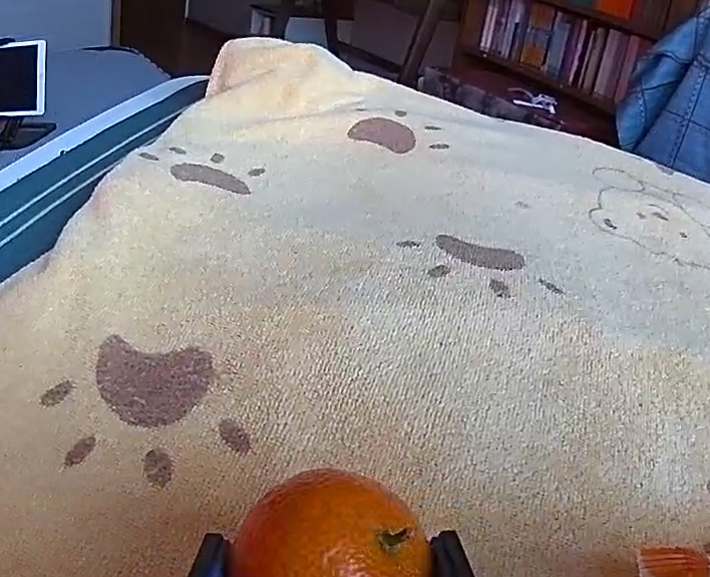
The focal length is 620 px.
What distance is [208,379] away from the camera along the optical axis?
199 mm

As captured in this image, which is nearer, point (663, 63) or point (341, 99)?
point (341, 99)

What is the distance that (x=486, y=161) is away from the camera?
384 millimetres

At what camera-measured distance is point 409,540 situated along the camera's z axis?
103 mm

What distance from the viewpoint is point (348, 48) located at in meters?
3.06

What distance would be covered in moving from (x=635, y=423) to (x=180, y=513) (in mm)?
162

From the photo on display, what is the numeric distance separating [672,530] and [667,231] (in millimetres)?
237

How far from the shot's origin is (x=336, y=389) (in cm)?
20.1

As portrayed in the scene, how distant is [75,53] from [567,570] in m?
2.43

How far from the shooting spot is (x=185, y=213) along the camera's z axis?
274 millimetres

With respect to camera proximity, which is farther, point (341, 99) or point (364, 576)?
point (341, 99)

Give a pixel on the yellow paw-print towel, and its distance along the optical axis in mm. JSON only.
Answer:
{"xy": [435, 330], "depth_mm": 229}

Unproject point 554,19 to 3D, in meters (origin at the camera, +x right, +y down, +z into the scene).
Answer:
(0.638, -0.889, 1.799)

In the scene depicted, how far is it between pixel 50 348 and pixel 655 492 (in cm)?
21.3

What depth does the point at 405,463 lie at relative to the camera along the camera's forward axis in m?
0.18

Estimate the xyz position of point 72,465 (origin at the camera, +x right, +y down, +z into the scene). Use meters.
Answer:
(-0.082, 0.049, 0.160)

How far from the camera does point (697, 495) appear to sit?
7.34 inches

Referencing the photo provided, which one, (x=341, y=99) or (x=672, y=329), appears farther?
(x=341, y=99)
